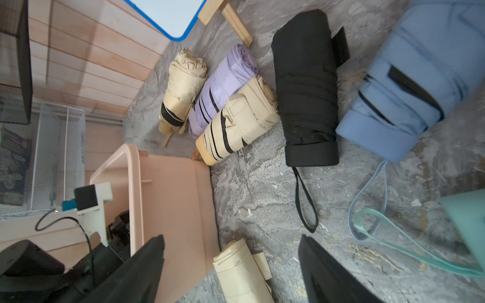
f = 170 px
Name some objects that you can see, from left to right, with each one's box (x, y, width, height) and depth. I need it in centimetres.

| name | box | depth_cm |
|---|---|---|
| small whiteboard | [125, 0, 82, 41] | 23.7 |
| beige folded umbrella | [159, 48, 48, 86] | 31.0 |
| purple folded umbrella | [188, 44, 70, 93] | 23.1 |
| beige folded umbrella | [196, 75, 84, 91] | 21.9 |
| beige folded umbrella | [213, 239, 61, 64] | 21.5 |
| black folded umbrella | [271, 10, 79, 223] | 17.5 |

